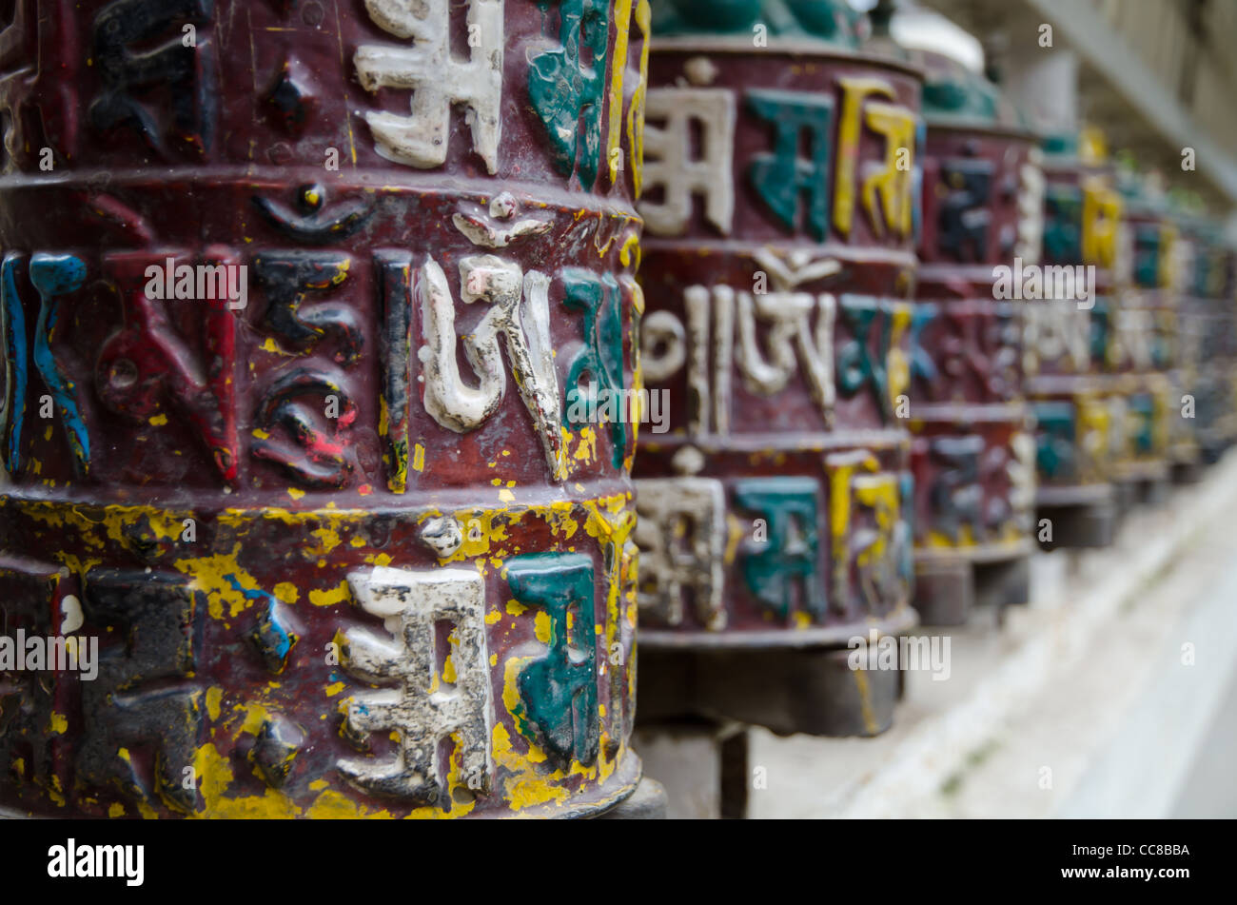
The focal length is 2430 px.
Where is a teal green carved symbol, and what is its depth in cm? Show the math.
Pixel: (564, 661)
Edges: (552, 553), (567, 768)
Size in pixels = √((567 - 552)² + (768 - 553)²) = 216 px
Physical size ≈ 10.6 cm
Distance = focal length × physical size / size in pixels = 2430 × 10.6 / 216 = 119.2 cm
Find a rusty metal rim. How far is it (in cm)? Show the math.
Pixel: (777, 637)
Edges: (636, 647), (918, 622)
Size in pixels = √((918 - 636)² + (647 - 622)²) = 283 px
Physical size ≈ 18.4 cm
Distance = focal length × physical size / size in pixels = 2430 × 18.4 / 283 = 158.0 cm
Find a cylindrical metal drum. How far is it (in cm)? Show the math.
Pixel: (971, 351)
Edges: (956, 623), (976, 74)
Size in pixels = √((976 - 956)² + (623 - 74)²) = 549 px
Physical size ≈ 45.0 cm
Distance = focal length × physical size / size in pixels = 2430 × 45.0 / 549 = 199.2 cm
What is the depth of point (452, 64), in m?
1.161
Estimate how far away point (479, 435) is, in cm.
117.0
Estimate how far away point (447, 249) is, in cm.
115.8
